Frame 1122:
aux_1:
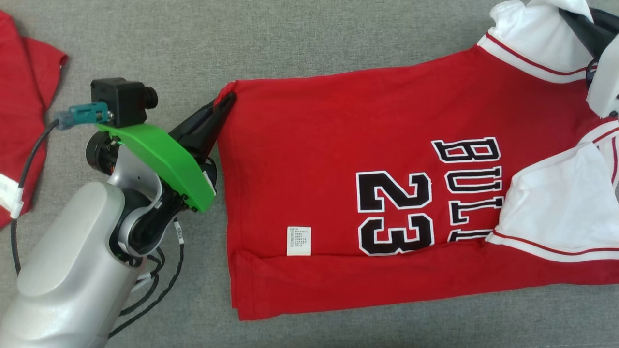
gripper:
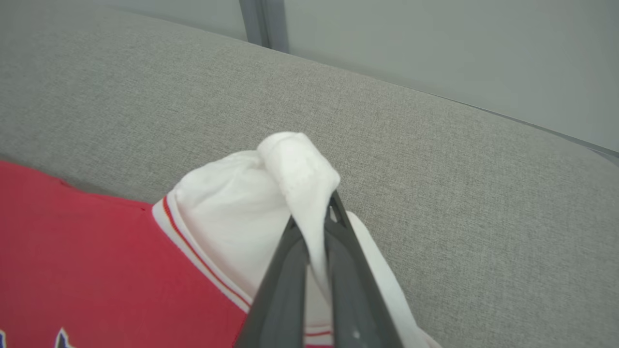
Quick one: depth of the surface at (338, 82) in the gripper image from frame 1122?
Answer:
~24.7 cm.
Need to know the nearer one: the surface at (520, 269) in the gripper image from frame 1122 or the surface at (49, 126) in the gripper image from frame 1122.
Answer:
The surface at (520, 269) in the gripper image from frame 1122.
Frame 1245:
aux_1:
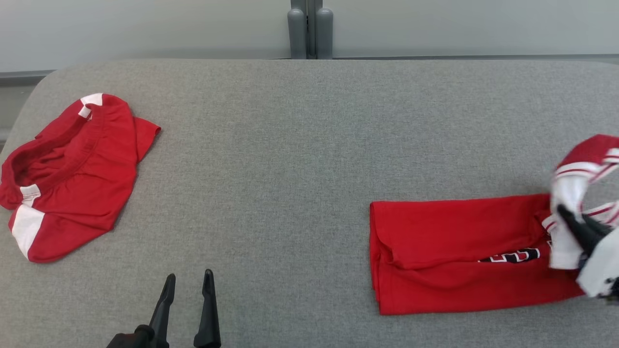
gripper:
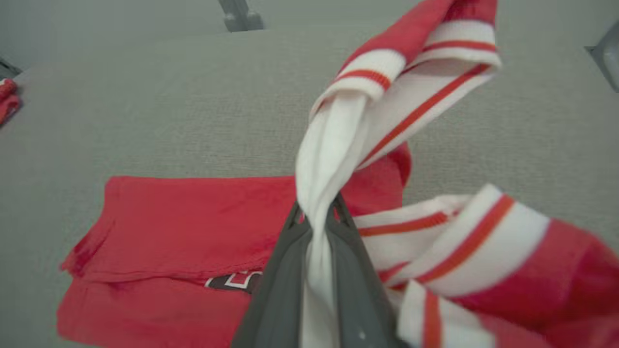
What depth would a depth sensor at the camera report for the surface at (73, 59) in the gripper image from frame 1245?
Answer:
~42.4 cm.
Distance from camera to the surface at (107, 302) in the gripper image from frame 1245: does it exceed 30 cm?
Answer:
No.
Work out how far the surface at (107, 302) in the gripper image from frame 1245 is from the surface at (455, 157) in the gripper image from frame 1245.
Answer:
~31.6 cm.
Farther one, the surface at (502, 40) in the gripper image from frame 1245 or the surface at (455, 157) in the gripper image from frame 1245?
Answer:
The surface at (502, 40) in the gripper image from frame 1245.
